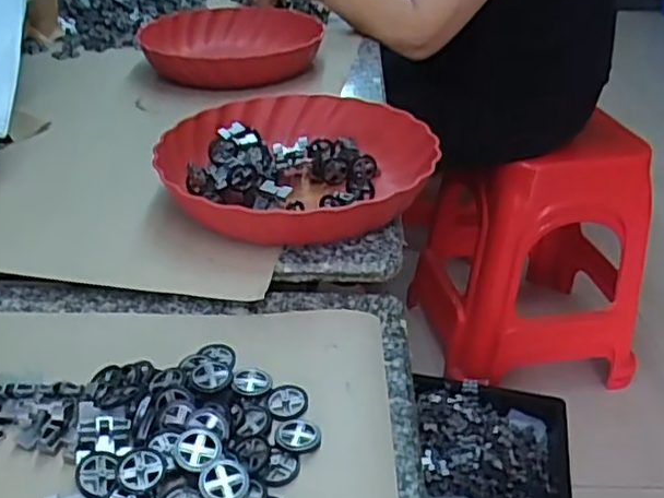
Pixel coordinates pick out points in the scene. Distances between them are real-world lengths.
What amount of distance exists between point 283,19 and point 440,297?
736mm

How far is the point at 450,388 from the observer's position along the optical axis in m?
1.297

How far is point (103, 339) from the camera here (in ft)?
1.669

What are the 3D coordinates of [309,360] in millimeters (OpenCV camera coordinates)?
(-15, 76, 472)

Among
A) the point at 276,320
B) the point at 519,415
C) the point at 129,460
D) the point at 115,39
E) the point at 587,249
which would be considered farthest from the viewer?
the point at 587,249

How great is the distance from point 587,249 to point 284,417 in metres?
1.289

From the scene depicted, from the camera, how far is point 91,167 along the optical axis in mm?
781

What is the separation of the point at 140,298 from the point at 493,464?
837mm

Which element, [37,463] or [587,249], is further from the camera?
[587,249]

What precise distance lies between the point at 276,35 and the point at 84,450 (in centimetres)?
70.5

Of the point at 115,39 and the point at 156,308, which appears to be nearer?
the point at 156,308

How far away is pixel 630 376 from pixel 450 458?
50.7 centimetres

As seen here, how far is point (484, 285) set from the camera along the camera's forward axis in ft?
4.447

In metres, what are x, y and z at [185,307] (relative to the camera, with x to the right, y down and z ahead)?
(-0.112, 0.044, 0.529)

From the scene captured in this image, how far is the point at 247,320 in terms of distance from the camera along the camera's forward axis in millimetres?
517

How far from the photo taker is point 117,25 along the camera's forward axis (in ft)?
3.407

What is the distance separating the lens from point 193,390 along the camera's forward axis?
1.416 feet

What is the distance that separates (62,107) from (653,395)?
4.238 feet

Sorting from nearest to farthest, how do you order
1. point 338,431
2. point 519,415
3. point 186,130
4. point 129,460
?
point 129,460, point 338,431, point 186,130, point 519,415

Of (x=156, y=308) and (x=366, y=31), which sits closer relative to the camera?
(x=156, y=308)

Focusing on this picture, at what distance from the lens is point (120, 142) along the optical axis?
0.786 m

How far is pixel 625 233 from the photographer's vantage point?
1.322 metres

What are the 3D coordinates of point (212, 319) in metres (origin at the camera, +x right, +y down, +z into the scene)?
(-0.089, 0.052, 0.519)
